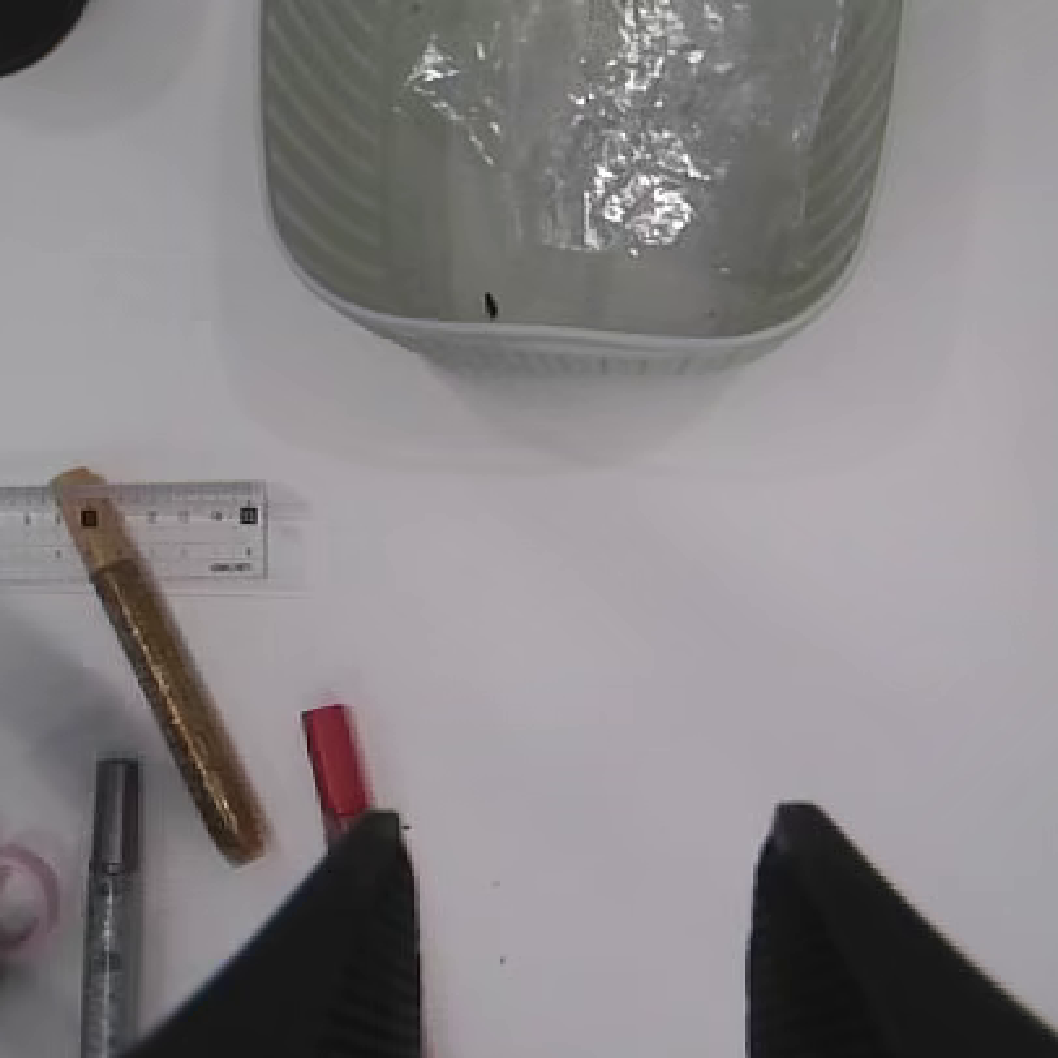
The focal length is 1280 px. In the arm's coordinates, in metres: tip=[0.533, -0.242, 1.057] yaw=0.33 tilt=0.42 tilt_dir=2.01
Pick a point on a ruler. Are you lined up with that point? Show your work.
Ruler: at (199, 532)
Where the gripper would land: (603, 648)
Gap right in the image ≈ -0.125 m
Gap up in the image ≈ 0.036 m
Image right, in the arm's axes = (cos(yaw), sin(yaw)) = (cos(0.33), sin(0.33)) = (0.946, 0.324)
Image up, in the arm's axes = (-sin(yaw), cos(yaw)) = (-0.324, 0.946)
Move = gap right * image right + gap up * image up = -0.125 * (0.946, 0.324) + 0.036 * (-0.324, 0.946) = (-0.130, -0.006) m
New position = tip + move = (0.533, -0.242) + (-0.130, -0.006) = (0.403, -0.248) m
Length of the move = sqrt((-0.130)^2 + (-0.006)^2) = 0.130 m
Lined up (within 0.02 m)? 0.130 >= 0.02, so no
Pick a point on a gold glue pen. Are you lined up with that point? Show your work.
Gold glue pen: at (204, 754)
Where the gripper would land: (603, 648)
Gap right in the image ≈ -0.118 m
Gap up in the image ≈ -0.030 m
Image right, in the arm's axes = (cos(yaw), sin(yaw)) = (cos(0.33), sin(0.33)) = (0.946, 0.324)
Image up, in the arm's axes = (-sin(yaw), cos(yaw)) = (-0.324, 0.946)
Move = gap right * image right + gap up * image up = -0.118 * (0.946, 0.324) + (-0.030) * (-0.324, 0.946) = (-0.102, -0.067) m
New position = tip + move = (0.533, -0.242) + (-0.102, -0.067) = (0.431, -0.309) m
Length of the move = sqrt((-0.102)^2 + (-0.067)^2) = 0.122 m
Lined up (within 0.02 m)? 0.122 >= 0.02, so no
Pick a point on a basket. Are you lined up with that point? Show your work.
Basket: at (384, 207)
Where the gripper would land: (603, 648)
Gap right in the image ≈ -0.066 m
Gap up in the image ≈ 0.137 m
Image right, in the arm's axes = (cos(yaw), sin(yaw)) = (cos(0.33), sin(0.33)) = (0.946, 0.324)
Image up, in the arm's axes = (-sin(yaw), cos(yaw)) = (-0.324, 0.946)
Move = gap right * image right + gap up * image up = -0.066 * (0.946, 0.324) + 0.137 * (-0.324, 0.946) = (-0.107, 0.108) m
New position = tip + move = (0.533, -0.242) + (-0.107, 0.108) = (0.426, -0.134) m
Length of the move = sqrt((-0.107)^2 + 0.108^2) = 0.152 m
Lined up (within 0.02 m)? 0.152 >= 0.02, so no
